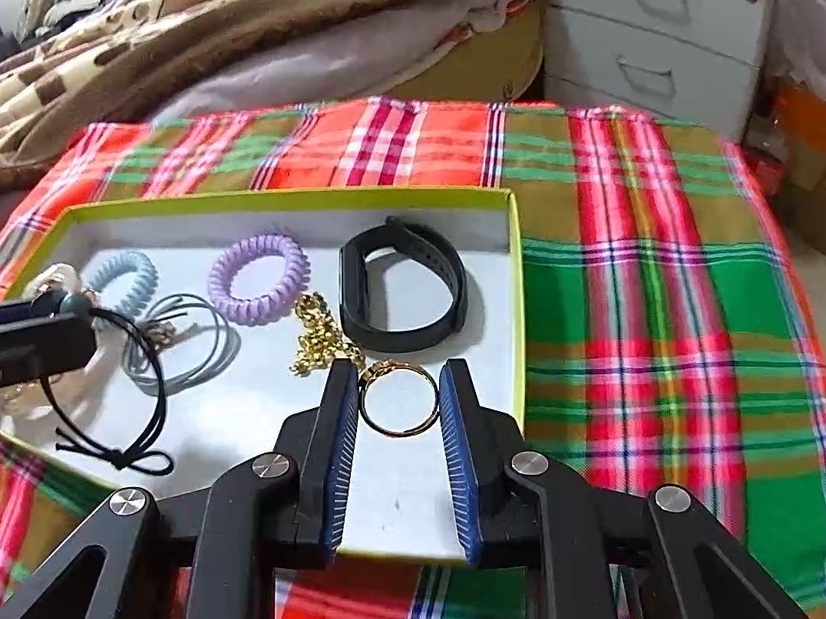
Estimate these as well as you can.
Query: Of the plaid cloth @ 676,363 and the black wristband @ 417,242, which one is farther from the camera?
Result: The black wristband
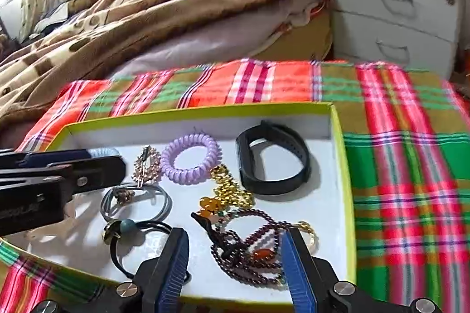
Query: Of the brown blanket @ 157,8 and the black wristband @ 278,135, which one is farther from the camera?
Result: The brown blanket
